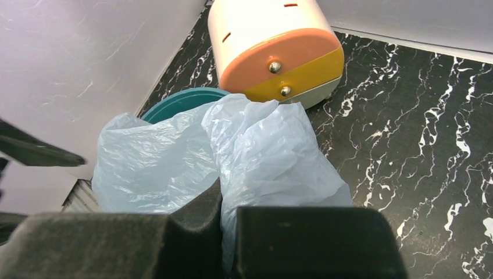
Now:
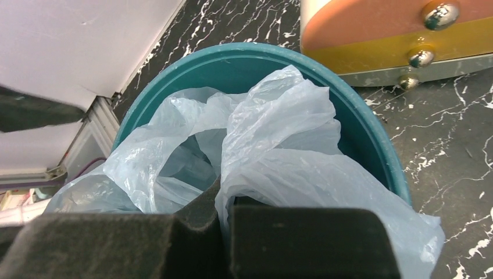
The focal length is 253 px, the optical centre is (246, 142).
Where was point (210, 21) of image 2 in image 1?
hidden
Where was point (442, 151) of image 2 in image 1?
[330, 147]
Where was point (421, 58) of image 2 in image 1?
[285, 90]
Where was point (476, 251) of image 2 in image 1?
[368, 202]
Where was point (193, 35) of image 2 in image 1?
hidden
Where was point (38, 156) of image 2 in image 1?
hidden
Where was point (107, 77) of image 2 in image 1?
[87, 161]
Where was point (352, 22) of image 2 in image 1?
[240, 77]
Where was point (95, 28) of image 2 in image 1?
[80, 123]
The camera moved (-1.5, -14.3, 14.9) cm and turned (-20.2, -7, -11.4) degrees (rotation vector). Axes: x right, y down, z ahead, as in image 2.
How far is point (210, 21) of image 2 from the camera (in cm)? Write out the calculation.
Match in image 1: hidden, so can't triangulate
Depth ≈ 53.8 cm
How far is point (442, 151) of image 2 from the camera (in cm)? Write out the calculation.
Match in image 1: (330, 147)
Lens distortion: small
With the camera's turn undone = (330, 147) rotated by (20.2, 7, 11.4) degrees = (377, 75)
Shift in y = 75 - 151 = -76 px
Pixels from centre = 75 - 142 = -67 px
Depth = (focal length × move down - pixels from centre × move ahead) / shift = (253 × (-14.3) - (-67) × 14.9) / (-76) = (-3617.9 - (-998.3)) / (-76) = -2619.6 / (-76) = 34.5 cm
